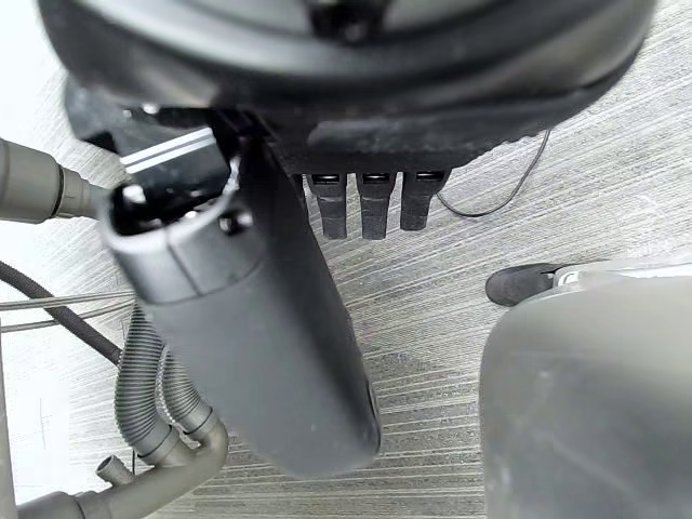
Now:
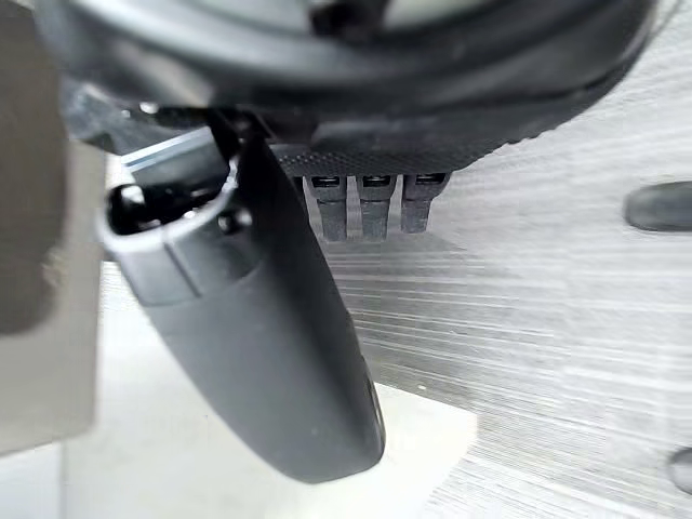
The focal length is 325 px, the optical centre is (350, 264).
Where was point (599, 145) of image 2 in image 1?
[530, 248]
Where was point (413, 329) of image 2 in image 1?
[413, 465]
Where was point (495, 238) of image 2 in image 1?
[467, 349]
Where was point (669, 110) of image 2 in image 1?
[580, 210]
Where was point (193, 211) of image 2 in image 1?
on the gripper
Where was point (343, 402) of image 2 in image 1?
on the gripper
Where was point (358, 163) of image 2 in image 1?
on the gripper
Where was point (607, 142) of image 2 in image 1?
[536, 244]
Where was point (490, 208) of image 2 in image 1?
[451, 320]
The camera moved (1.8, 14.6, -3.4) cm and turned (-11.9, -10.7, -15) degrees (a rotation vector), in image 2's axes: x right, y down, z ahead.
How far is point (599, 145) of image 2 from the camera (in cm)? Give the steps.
Match in image 1: (530, 248)
Lens distortion: small
Corrected for the turn = (530, 248) rotated by (11.9, 10.7, 15) degrees = (631, 237)
Shift in y = 237 - 145 = 92 px
Pixels from centre = 237 - 264 = -27 px
Depth = (focal length * move down - pixels from centre * move ahead) / shift = (325 * 14.6 - (-27) * (-3.4)) / 92 = (4745 - 91.8) / 92 = 4653.2 / 92 = 50.6 cm
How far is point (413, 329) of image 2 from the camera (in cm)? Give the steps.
Match in image 1: (413, 465)
Lens distortion: small
Corrected for the turn = (413, 465) rotated by (11.9, 10.7, 15) degrees = (425, 403)
Shift in y = 403 - 329 = 74 px
Pixels from centre = 403 - 264 = 139 px
Depth = (focal length * move down - pixels from centre * move ahead) / shift = (325 * 14.6 - 139 * (-3.4)) / 74 = (4745 - (-472.6)) / 74 = 5217.6 / 74 = 70.5 cm
